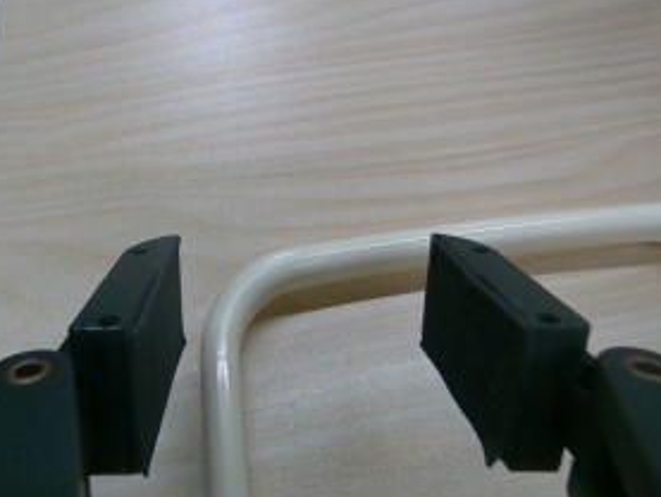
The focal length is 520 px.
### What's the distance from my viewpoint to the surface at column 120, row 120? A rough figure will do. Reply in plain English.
Relative to the camera, the surface at column 120, row 120 sits at a depth of 17 cm.

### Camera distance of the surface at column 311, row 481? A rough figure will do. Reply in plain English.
Looking through the camera, the surface at column 311, row 481 is about 12 cm away.

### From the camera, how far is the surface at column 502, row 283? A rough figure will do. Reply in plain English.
The distance between the lens and the surface at column 502, row 283 is 8 cm.

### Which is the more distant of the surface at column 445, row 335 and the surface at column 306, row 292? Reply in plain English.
From the camera's viewpoint, the farther of the surface at column 445, row 335 and the surface at column 306, row 292 is the surface at column 306, row 292.

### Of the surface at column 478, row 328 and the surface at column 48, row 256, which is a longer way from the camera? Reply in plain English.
Of the surface at column 478, row 328 and the surface at column 48, row 256, the more distant from the viewpoint is the surface at column 48, row 256.

